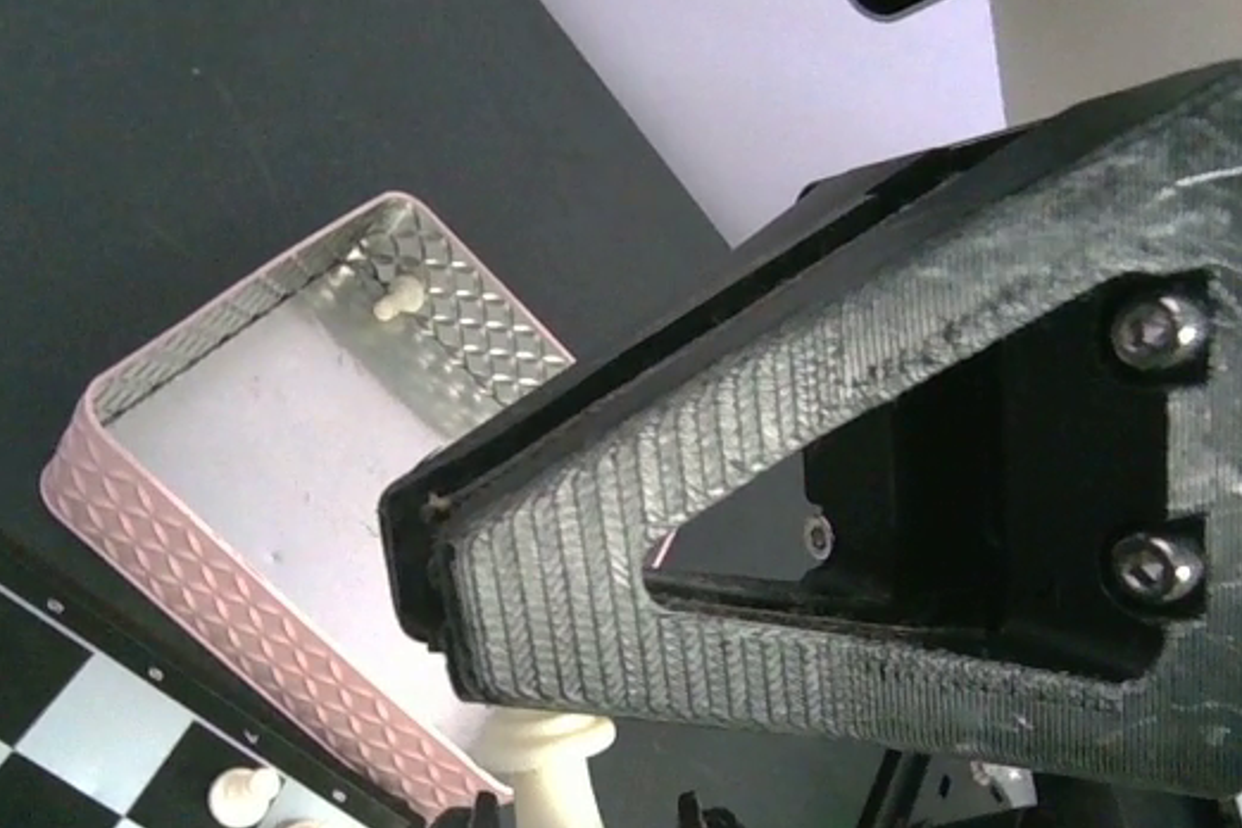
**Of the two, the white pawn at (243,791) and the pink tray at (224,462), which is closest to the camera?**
Should be the white pawn.

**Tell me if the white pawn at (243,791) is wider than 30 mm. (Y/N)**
N.

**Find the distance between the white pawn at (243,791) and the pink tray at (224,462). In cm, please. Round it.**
They're about 12 cm apart.

